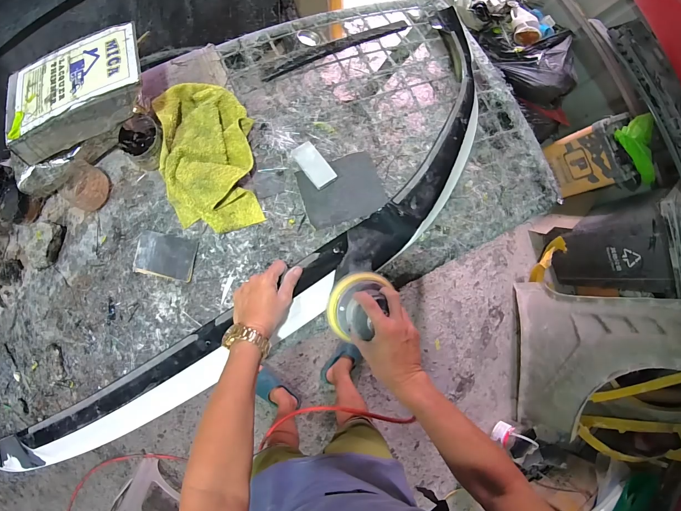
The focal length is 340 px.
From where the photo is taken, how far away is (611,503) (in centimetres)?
93.7

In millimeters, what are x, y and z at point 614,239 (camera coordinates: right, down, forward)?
(1239, -107, 1175)

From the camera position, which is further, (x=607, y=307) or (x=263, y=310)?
(x=607, y=307)

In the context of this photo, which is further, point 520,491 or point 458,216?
point 458,216

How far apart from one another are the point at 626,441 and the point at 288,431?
2011mm

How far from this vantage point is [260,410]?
125.4cm

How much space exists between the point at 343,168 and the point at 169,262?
1.134ft

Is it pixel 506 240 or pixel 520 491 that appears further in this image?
pixel 506 240

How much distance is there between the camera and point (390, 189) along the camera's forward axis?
61.1cm

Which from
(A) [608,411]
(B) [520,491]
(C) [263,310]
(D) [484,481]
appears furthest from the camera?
(A) [608,411]

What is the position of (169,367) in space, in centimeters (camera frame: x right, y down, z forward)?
(-27.2, 17.0, 46.4)

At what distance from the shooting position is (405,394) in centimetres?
43.2

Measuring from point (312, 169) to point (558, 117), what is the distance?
163.5 centimetres

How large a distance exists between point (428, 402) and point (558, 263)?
1643 millimetres

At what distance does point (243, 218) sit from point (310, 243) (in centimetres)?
12.2

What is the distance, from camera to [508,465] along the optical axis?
328mm

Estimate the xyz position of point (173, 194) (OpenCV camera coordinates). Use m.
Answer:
(-0.279, -0.106, 0.516)

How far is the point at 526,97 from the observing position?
1.389 m

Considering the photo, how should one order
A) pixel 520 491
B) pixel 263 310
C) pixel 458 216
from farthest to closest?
pixel 458 216, pixel 263 310, pixel 520 491

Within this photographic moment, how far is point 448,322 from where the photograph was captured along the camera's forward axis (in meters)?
1.498

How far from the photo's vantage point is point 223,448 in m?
0.285

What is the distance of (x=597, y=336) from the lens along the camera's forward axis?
1.150 meters

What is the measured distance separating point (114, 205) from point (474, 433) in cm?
69.6
